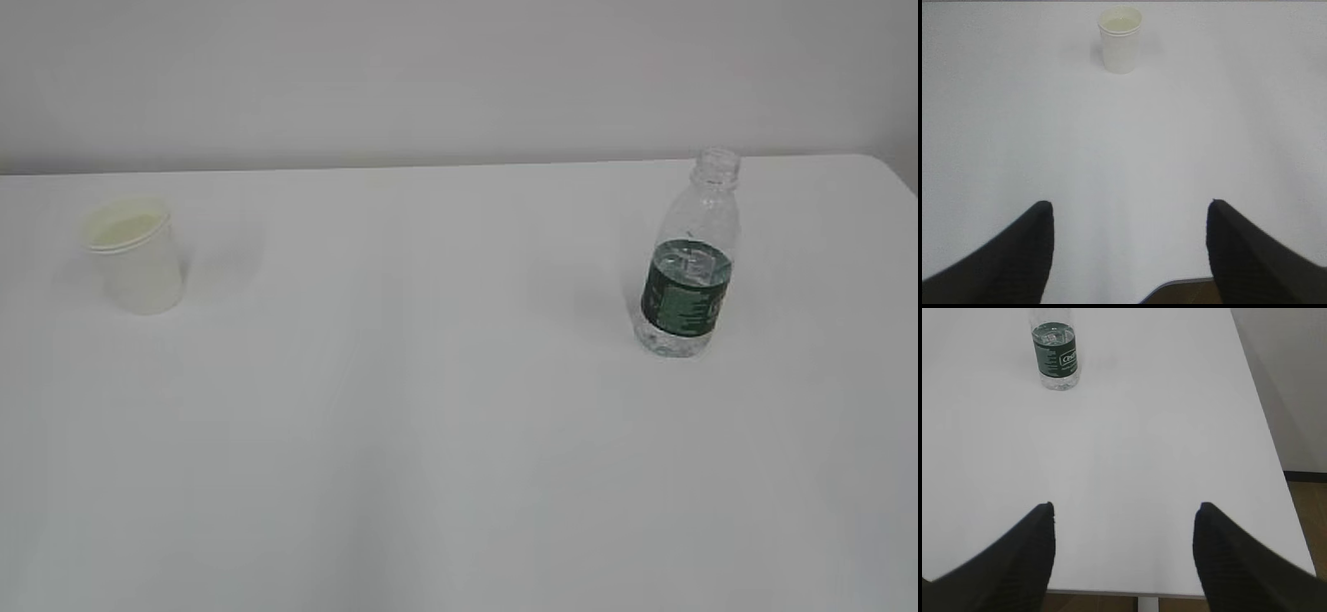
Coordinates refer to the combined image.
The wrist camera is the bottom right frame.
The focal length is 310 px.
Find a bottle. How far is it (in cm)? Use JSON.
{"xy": [1054, 351], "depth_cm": 42.3}
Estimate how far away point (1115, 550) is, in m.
0.338
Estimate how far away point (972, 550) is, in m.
0.330
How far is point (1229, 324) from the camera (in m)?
0.624
